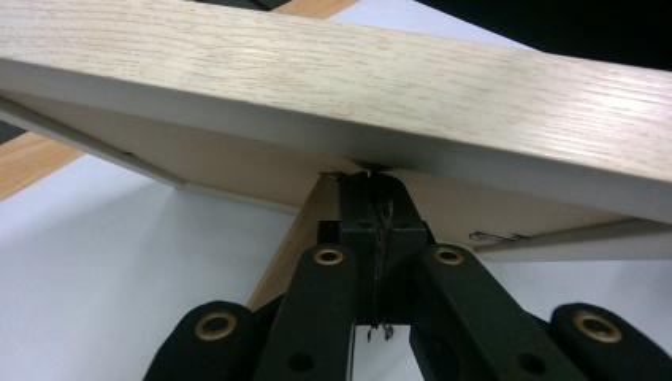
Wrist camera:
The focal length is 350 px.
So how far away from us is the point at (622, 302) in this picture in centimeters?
22.2 cm
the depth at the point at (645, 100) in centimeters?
8.2 cm
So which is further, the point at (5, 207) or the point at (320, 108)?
The point at (5, 207)
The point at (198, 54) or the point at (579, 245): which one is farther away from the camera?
The point at (579, 245)
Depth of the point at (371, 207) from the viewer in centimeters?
8.9 cm
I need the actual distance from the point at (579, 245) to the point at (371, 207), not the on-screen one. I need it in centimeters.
11.3 cm
